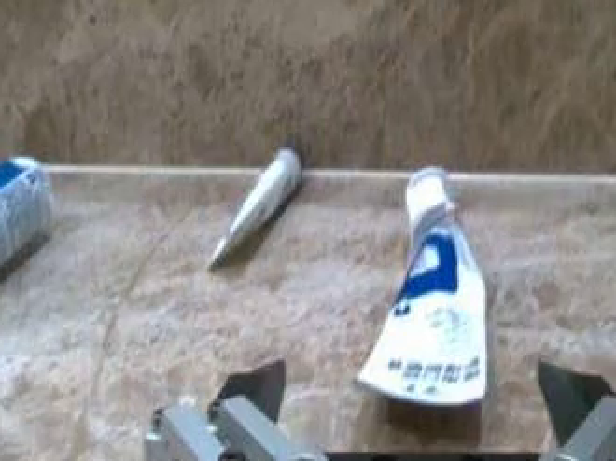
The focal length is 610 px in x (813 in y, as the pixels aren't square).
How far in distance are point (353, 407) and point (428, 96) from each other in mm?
214

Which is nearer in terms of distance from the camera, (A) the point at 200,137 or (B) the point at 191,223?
(B) the point at 191,223

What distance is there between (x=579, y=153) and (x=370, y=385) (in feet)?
0.830

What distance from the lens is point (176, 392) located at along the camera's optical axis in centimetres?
27.0

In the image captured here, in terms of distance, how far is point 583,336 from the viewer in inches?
10.88

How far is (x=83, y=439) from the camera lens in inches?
9.97

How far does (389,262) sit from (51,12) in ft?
0.914

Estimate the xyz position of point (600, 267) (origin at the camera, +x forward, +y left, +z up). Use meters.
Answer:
(0.322, -0.163, -0.016)

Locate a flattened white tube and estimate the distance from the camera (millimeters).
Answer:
(430, 318), 278 millimeters

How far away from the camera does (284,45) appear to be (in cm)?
42.2

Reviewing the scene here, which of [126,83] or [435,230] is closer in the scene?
[435,230]

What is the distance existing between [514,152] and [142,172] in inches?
10.63

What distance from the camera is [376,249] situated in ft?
1.160

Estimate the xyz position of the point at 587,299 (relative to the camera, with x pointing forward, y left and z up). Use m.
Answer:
(0.300, -0.145, -0.027)

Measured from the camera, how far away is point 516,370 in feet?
0.859

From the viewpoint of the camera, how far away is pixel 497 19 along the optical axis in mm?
391

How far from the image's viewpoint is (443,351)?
252 millimetres

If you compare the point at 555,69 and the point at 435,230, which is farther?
the point at 555,69
